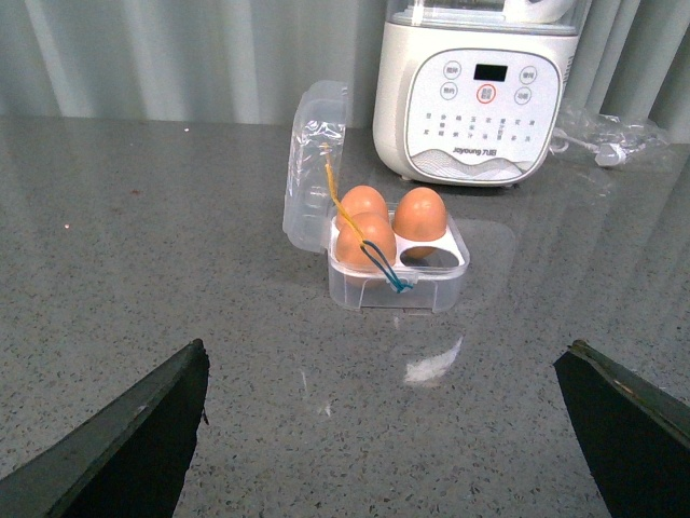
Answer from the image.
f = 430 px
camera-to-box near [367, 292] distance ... 30.2 cm
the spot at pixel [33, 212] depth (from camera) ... 42.2 cm
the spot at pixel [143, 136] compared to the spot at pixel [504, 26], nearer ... the spot at pixel [504, 26]
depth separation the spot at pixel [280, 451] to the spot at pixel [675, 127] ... 50.2 cm
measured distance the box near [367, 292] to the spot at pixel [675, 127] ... 72.6 cm
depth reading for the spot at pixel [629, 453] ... 7.9 cm
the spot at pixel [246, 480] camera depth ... 20.1 cm
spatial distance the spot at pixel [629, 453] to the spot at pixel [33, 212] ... 50.5 cm
